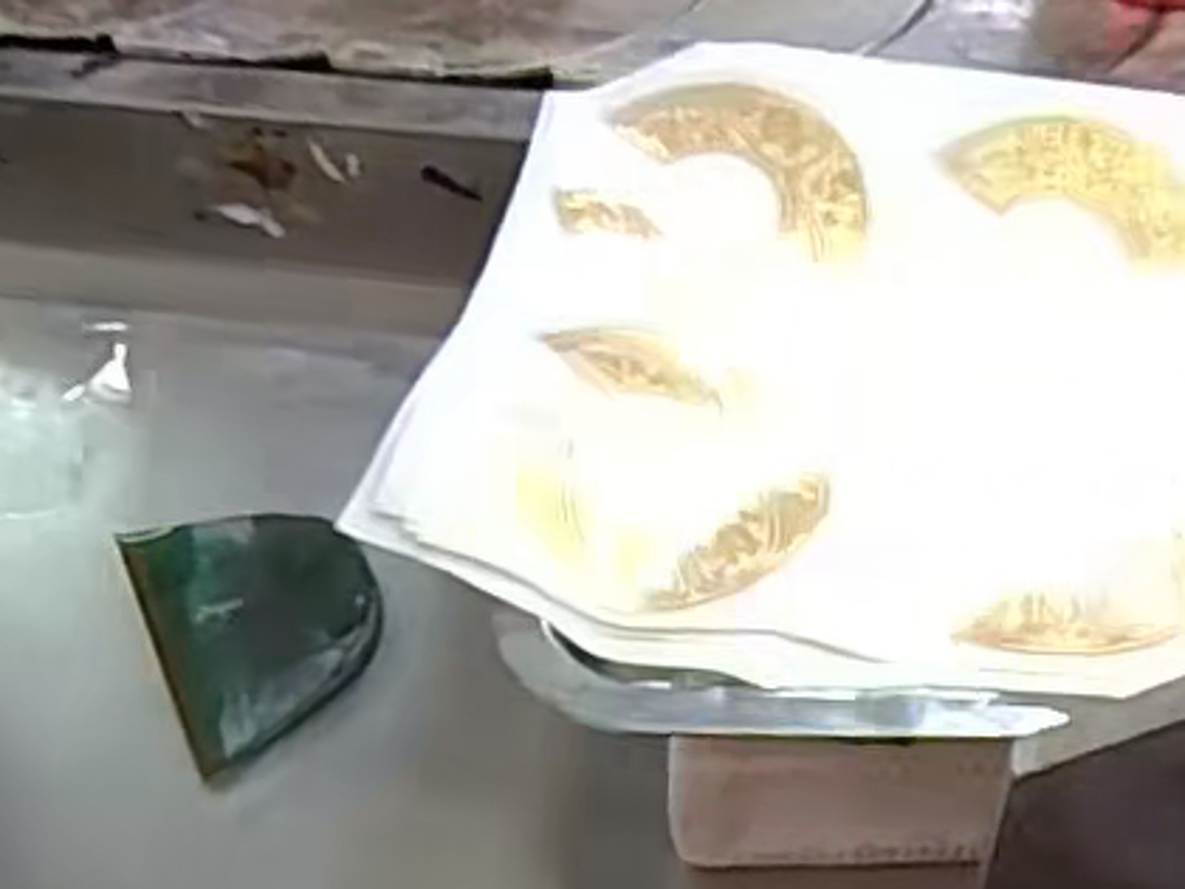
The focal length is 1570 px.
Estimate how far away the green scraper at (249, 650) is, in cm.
42.1
